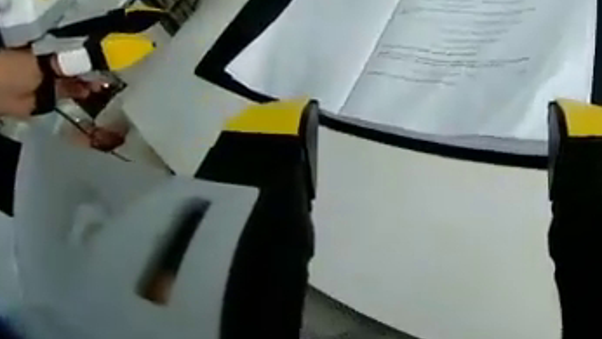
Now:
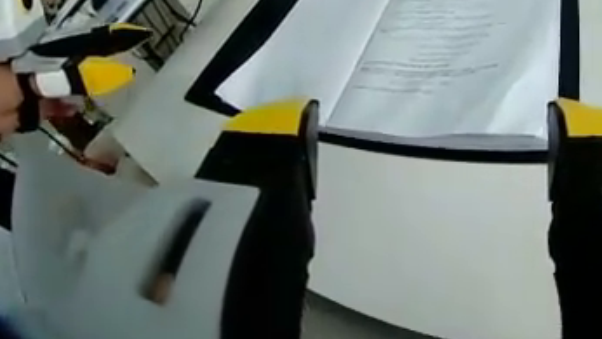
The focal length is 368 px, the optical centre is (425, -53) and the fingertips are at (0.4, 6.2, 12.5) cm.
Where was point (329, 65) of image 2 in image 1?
[346, 45]
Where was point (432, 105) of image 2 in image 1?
[455, 99]
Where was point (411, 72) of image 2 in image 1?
[433, 59]
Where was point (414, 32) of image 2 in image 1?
[438, 14]
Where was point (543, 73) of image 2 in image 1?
[578, 71]
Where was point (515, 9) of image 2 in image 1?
out of view
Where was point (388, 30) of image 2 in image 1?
[410, 11]
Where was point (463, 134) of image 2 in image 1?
[489, 136]
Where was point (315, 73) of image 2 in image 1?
[331, 54]
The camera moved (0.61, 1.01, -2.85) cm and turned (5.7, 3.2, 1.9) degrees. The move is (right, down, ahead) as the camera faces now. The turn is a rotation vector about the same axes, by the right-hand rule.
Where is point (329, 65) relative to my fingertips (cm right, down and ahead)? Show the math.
In image 1: (346, 45)
Lens distortion: too large to triangulate
Depth by eye: about 35.2 cm
Right of the camera: about -9.7 cm
Down from the camera: about 12.0 cm
From the fingertips = (right, down, depth) - fingertips = (-9.7, 12.0, 35.2) - (0.4, 6.2, 12.5) = (-10.1, 5.8, 22.7) cm
Would closing now pinch that exact spot? no
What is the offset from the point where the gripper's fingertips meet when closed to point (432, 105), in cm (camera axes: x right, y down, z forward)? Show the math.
In image 1: (455, 99)
Lens distortion: small
With the camera's turn undone = (455, 99) rotated by (-5.7, -3.2, -1.9) degrees = (441, 142)
Disparity in y = 142 - 105 = 37 px
Pixels from centre = 142 - (-53) = 195 px
Depth = (focal length * move down - pixels from centre * move ahead) / disparity = (368 * 1.01 - 195 * (-2.85)) / 37 = (371.68 - (-555.75)) / 37 = 927.43 / 37 = 25.1 cm
Right of the camera: about 0.5 cm
Down from the camera: about 11.5 cm
From the fingertips = (right, down, depth) - fingertips = (0.5, 11.5, 25.1) - (0.4, 6.2, 12.5) = (0.1, 5.3, 12.6) cm
Would closing now pinch that exact spot? no
